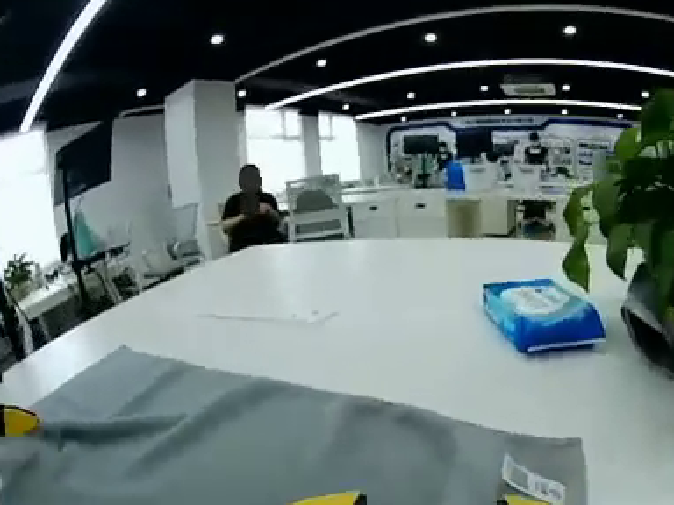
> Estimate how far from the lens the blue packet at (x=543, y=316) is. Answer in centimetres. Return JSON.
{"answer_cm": 34.9}
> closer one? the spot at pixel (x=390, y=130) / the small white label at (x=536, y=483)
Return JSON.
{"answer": "small white label at (x=536, y=483)"}
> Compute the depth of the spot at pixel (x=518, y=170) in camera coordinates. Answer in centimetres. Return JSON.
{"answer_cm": 284.4}
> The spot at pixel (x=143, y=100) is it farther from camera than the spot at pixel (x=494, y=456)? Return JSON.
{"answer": true}
